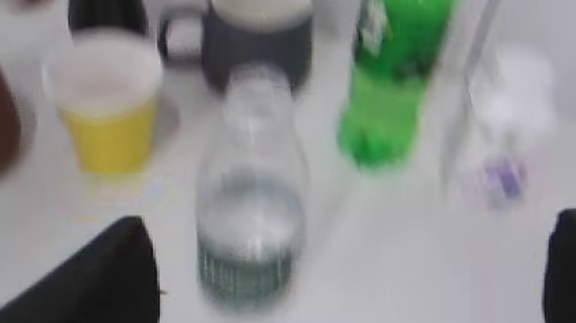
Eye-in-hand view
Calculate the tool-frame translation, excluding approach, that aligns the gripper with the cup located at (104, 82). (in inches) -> 6.3 inches to the left, then 3.3 inches down
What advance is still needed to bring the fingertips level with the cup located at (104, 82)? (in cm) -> about 32.0 centimetres
